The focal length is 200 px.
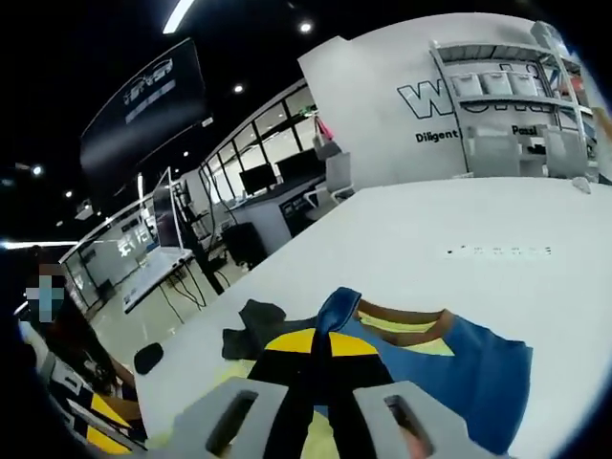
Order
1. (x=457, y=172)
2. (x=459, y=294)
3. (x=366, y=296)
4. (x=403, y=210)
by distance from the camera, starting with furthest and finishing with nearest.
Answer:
(x=457, y=172) > (x=403, y=210) > (x=366, y=296) > (x=459, y=294)

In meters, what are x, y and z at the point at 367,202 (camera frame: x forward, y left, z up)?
(0.786, -0.201, 0.151)

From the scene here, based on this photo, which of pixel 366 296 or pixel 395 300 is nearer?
pixel 395 300

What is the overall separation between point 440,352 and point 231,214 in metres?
2.72

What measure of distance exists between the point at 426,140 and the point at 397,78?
0.85m

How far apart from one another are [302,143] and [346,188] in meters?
2.11

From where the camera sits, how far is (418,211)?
0.54 metres

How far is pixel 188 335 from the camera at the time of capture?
343mm

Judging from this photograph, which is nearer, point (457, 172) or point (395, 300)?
point (395, 300)

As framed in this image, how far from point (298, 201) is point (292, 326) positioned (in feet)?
6.74

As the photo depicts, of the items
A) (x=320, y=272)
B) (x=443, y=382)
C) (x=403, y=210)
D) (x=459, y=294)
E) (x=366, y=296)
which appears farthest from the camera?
(x=403, y=210)

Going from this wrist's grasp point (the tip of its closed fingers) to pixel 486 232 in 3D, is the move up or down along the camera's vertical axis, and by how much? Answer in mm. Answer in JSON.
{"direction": "up", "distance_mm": 71}

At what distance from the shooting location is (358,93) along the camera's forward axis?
201.0 centimetres

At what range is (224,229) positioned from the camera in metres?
2.54

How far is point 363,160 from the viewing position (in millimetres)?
2450

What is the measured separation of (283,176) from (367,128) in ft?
6.41

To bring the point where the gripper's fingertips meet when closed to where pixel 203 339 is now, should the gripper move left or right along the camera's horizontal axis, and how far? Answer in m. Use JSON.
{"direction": "left", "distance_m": 0.239}

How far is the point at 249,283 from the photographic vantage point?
0.48m

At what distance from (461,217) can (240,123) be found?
4749 mm

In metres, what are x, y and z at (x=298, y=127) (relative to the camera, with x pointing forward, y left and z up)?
(3.311, 0.345, 2.072)

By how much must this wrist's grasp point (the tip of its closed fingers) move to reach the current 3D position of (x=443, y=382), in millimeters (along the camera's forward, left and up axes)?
(6, -113, -86)

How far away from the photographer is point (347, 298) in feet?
0.43

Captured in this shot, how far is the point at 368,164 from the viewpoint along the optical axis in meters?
2.45

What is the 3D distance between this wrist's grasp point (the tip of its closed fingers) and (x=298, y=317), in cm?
20.7

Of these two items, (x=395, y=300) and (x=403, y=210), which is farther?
(x=403, y=210)

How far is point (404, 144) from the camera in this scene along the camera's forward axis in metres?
2.11

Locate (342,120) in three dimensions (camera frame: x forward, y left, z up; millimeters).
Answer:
(2289, -328, 1547)
